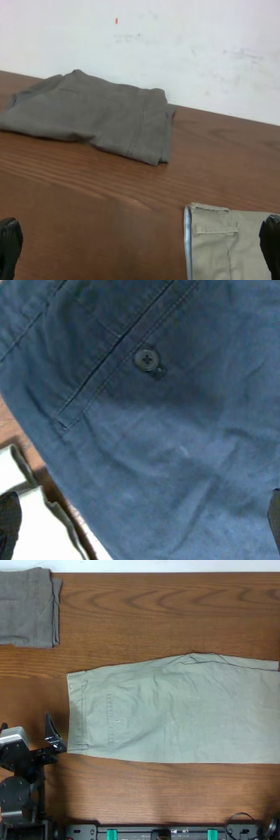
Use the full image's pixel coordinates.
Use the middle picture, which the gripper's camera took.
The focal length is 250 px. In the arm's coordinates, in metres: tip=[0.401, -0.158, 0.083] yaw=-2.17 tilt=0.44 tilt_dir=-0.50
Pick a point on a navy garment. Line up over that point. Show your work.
Navy garment: pixel (222, 412)
Spot straight below the gripper: (147, 472)
Error right in the picture ~ 0.048 m
Error up in the picture ~ 0.040 m
Picture right, in the arm's axes = (cos(yaw), sin(yaw)) = (cos(-2.17), sin(-2.17)) = (-0.564, -0.826)
Picture up, in the arm's axes = (-sin(yaw), cos(yaw)) = (0.826, -0.564)
Move = error right * picture right + error up * picture up = 0.048 * (-0.564, -0.826) + 0.040 * (0.826, -0.564) = (0.006, -0.062) m
New position = tip + move = (0.401, -0.158) + (0.006, -0.062) = (0.407, -0.220) m
Length of the move = sqrt(0.006**2 + (-0.062)**2) = 0.062 m
Lined up before moving (within 0.02 m)? 0.062 >= 0.02, so no
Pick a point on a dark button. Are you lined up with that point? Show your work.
Dark button: pixel (145, 358)
Spot straight below the gripper: (147, 472)
Error right in the picture ~ -0.003 m
Error up in the picture ~ 0.075 m
Picture right, in the arm's axes = (cos(yaw), sin(yaw)) = (cos(-2.17), sin(-2.17)) = (-0.564, -0.826)
Picture up, in the arm's axes = (-sin(yaw), cos(yaw)) = (0.826, -0.564)
Move = error right * picture right + error up * picture up = -0.003 * (-0.564, -0.826) + 0.075 * (0.826, -0.564) = (0.064, -0.040) m
New position = tip + move = (0.401, -0.158) + (0.064, -0.040) = (0.465, -0.198) m
Length of the move = sqrt(0.064**2 + (-0.040)**2) = 0.075 m
Lined up (within 0.02 m)? 0.075 >= 0.02, so no
